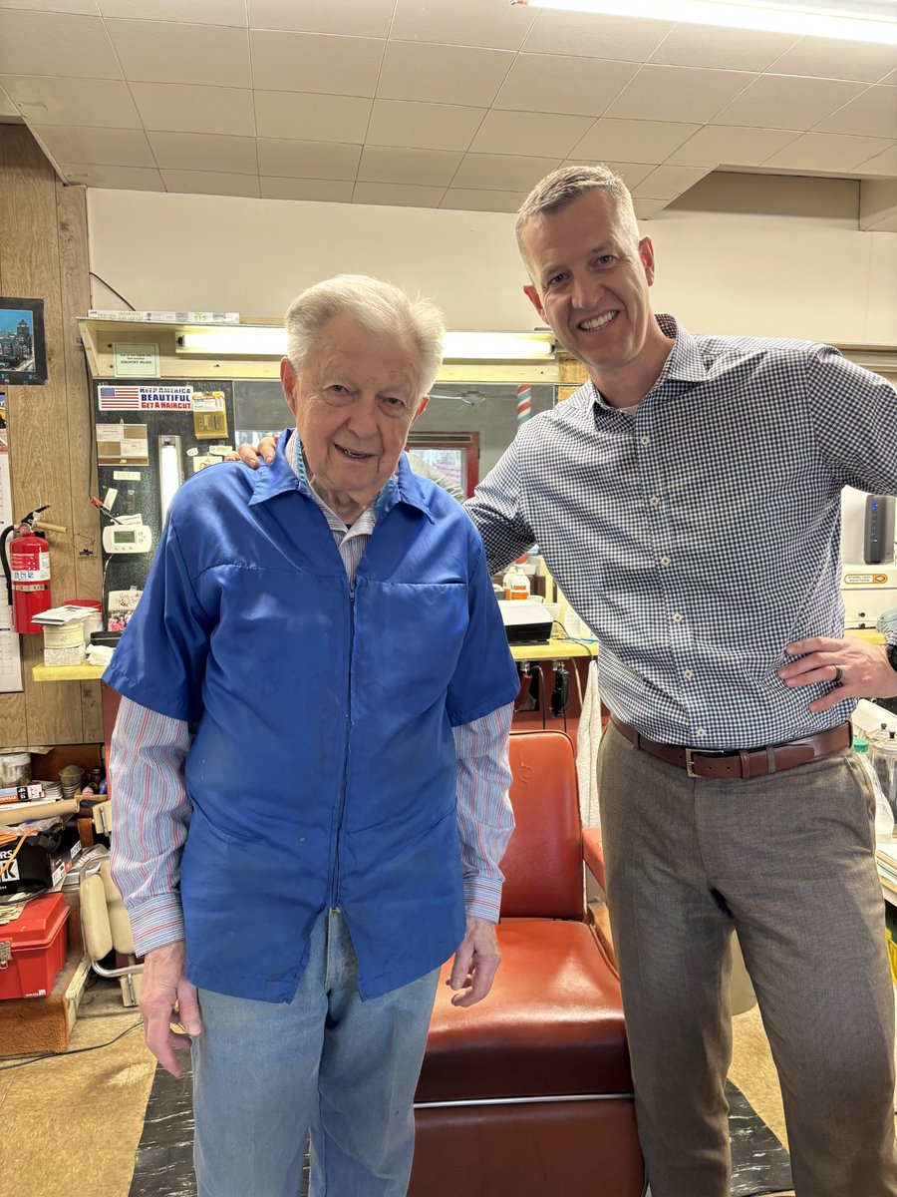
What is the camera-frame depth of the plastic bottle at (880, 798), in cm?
237.5
